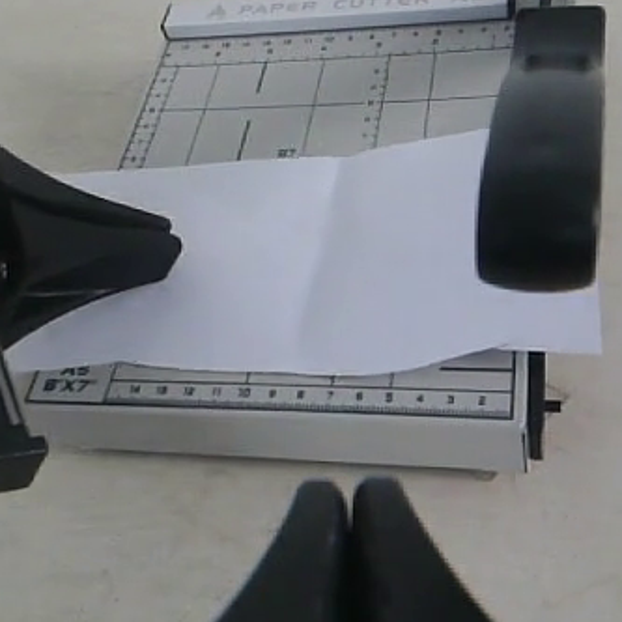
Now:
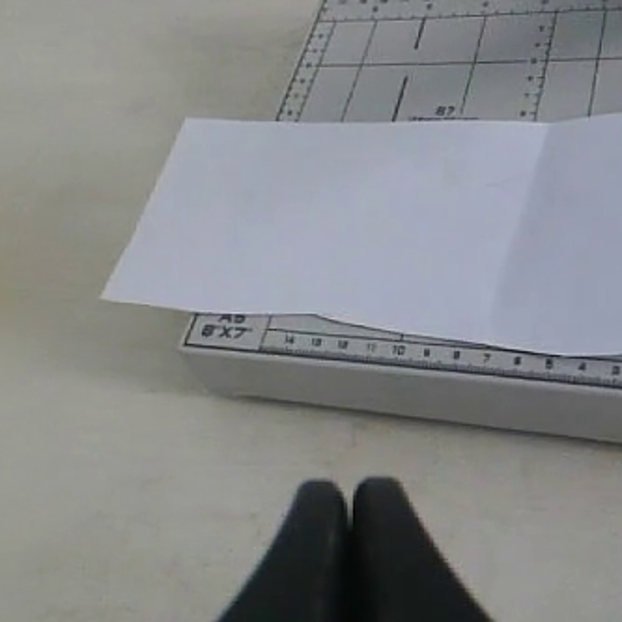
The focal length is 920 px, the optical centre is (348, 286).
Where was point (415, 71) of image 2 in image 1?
[258, 115]
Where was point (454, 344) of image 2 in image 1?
[299, 383]
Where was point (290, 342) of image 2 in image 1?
[135, 392]
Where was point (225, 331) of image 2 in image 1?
[68, 384]
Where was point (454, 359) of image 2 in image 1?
[299, 398]
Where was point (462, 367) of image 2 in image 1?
[306, 405]
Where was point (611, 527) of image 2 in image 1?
[456, 552]
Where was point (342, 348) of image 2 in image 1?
[188, 394]
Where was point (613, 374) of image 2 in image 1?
[448, 403]
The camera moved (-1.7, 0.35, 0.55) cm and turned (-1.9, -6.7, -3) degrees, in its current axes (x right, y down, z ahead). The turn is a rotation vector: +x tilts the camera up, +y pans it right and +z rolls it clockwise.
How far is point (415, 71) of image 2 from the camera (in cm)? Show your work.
In image 1: (258, 115)
Lens distortion: small
Corrected for the turn = (258, 115) rotated by (1.9, 6.7, 3) degrees = (375, 82)
Shift in x = 375 - 415 = -40 px
Pixels from centre = 375 - 348 = 27 px
Depth = (focal length * move right - pixels from centre * move ahead) / shift = (920 * (-1.7) - 27 * 0.55) / (-40) = (-1564 - 14.85) / (-40) = -1578.85 / (-40) = 39.5 cm
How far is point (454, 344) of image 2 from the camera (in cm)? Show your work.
In image 1: (299, 383)
Lens distortion: small
Corrected for the turn = (299, 383) rotated by (1.9, 6.7, 3) degrees = (402, 352)
Shift in x = 402 - 454 = -52 px
Pixels from centre = 402 - 348 = 54 px
Depth = (focal length * move right - pixels from centre * move ahead) / shift = (920 * (-1.7) - 54 * 0.55) / (-52) = (-1564 - 29.7) / (-52) = -1593.7 / (-52) = 30.6 cm
